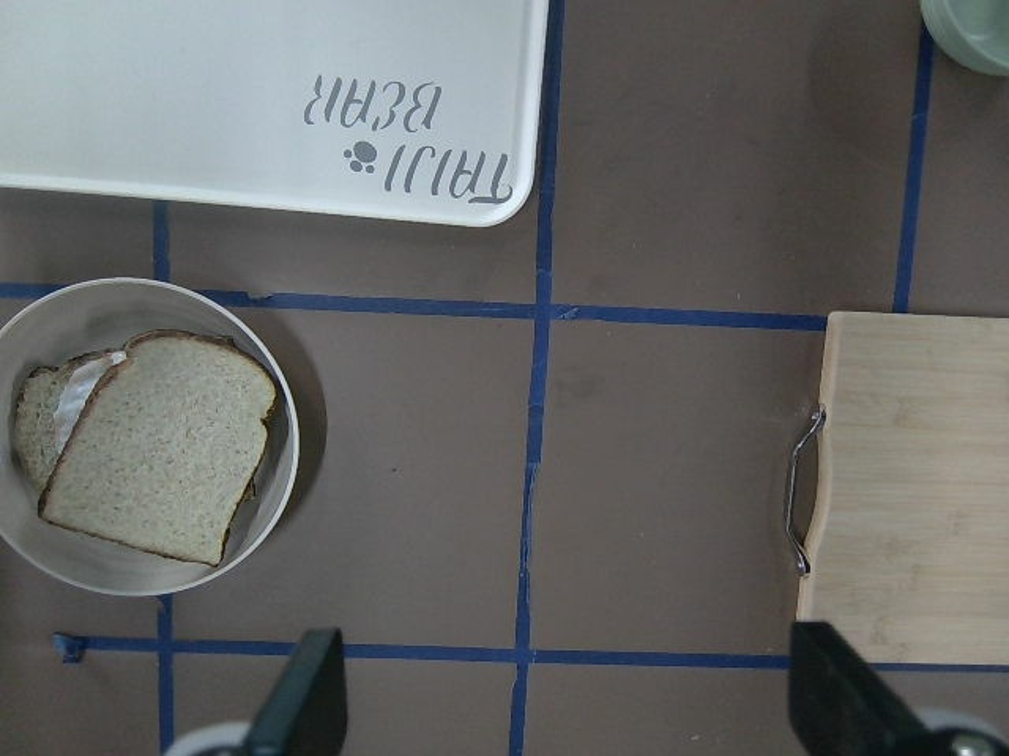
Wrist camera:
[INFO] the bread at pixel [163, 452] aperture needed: 11 centimetres
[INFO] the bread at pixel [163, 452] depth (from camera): 45 centimetres
